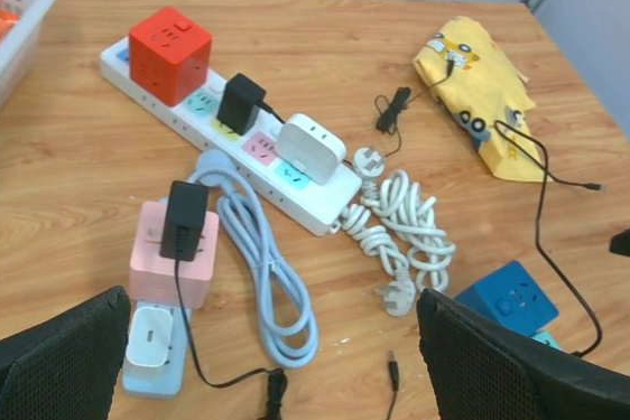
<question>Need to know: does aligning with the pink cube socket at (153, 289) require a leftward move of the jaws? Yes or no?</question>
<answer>Yes</answer>
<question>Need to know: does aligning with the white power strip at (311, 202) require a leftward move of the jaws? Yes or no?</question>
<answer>No</answer>
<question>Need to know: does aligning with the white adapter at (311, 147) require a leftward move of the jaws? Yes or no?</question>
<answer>No</answer>
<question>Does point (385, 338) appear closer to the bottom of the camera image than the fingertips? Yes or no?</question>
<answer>Yes.</answer>
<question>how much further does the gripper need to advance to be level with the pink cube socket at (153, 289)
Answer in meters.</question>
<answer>The pink cube socket at (153, 289) is 0.121 m ahead.</answer>
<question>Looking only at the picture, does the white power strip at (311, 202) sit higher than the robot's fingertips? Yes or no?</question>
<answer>Yes.</answer>
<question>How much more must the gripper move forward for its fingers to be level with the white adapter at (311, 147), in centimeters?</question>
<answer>Something like 27.7 cm.</answer>
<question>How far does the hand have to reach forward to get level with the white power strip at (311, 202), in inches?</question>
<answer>About 9.9 in.</answer>
